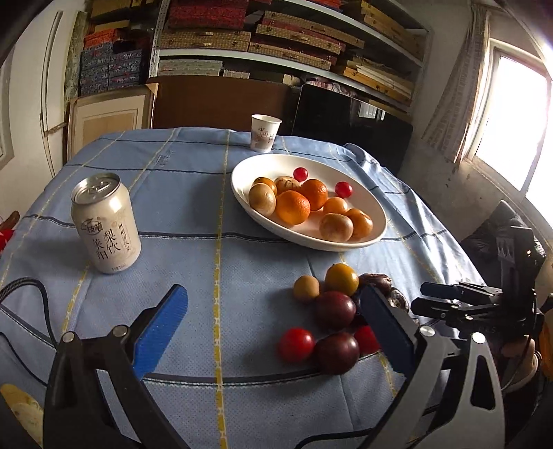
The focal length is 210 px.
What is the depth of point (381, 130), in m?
1.265
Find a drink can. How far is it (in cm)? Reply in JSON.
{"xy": [105, 225], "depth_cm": 13.9}
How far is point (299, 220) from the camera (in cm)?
26.8
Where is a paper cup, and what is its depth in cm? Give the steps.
Pixel: (265, 133)
Edges: (250, 130), (276, 137)
Span in pixels = √((276 − 250)² + (137 − 130)²) = 27 px
Actual span ≈ 6.2 cm
Depth = focal length × actual span / span in pixels = 210 × 6.2 / 27 = 48.2 cm
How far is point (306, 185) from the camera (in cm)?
29.7
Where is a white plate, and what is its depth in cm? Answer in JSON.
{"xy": [368, 204], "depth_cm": 35.5}
